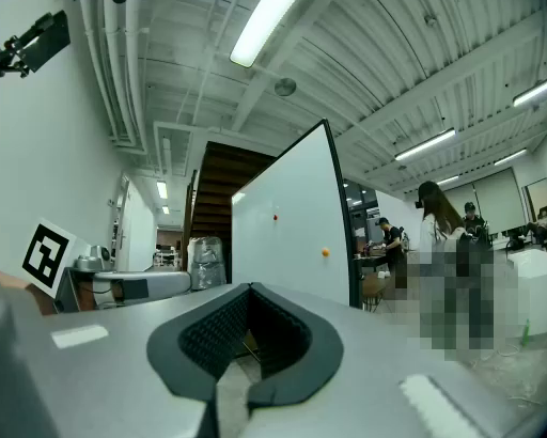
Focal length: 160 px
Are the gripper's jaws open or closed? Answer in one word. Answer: Open
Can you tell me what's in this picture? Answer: A dark gripper reaches over a grey surface in a white-walled workspace, with a large white board in the middle and several people off to the right.
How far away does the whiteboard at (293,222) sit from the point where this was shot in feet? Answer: approx. 2.6 feet
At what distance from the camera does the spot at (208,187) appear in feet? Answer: approx. 9.2 feet
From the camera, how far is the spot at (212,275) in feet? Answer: approx. 8.0 feet
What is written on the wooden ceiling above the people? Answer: The ceiling is white and corrugated, not wooden, with no visible writing.
